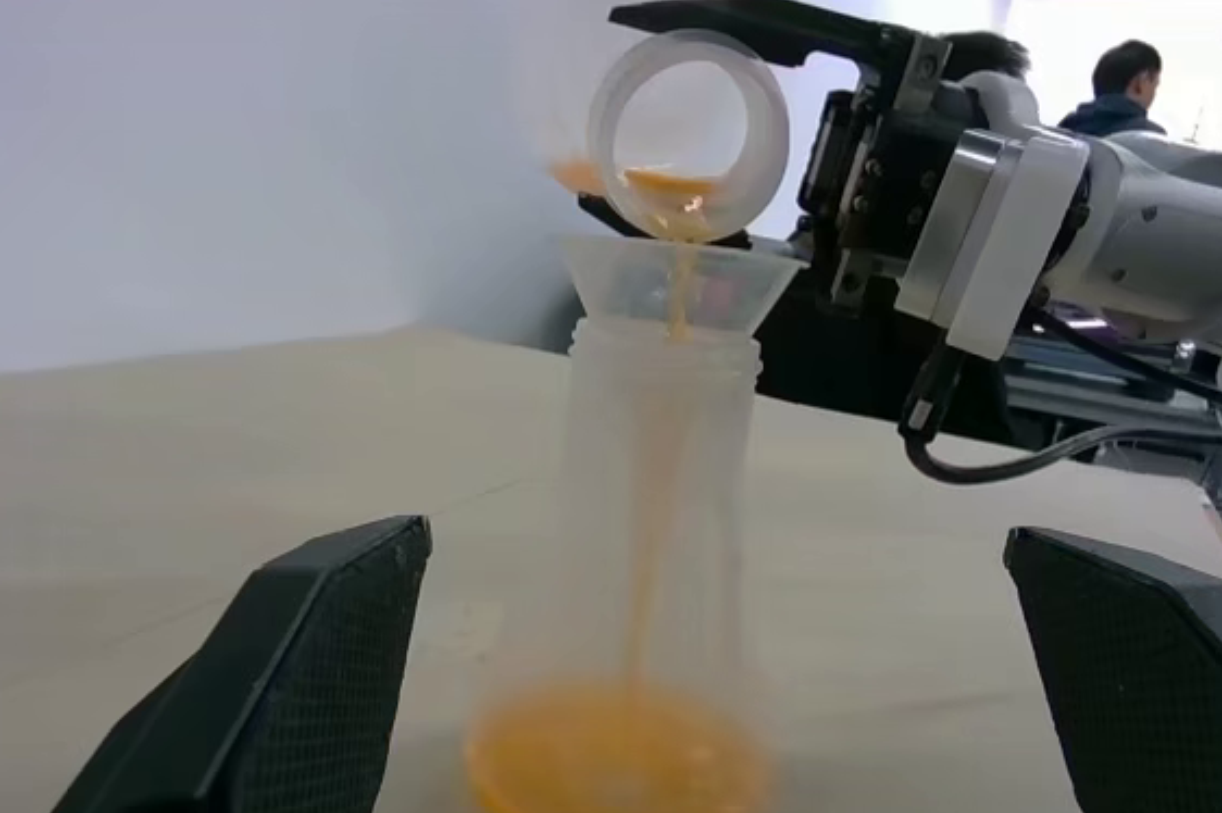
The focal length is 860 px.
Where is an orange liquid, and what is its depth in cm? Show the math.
Pixel: (583, 798)
Edge pixels: (470, 773), (766, 773)
Size in the image = 766 - 470 = 296 px
Real size ≈ 9.0 cm
Distance = focal length * real size / size in the image = 860 * 9.0 / 296 = 26.1 cm
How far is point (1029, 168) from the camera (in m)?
0.206
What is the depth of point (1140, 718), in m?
0.074
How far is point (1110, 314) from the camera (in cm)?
26.2
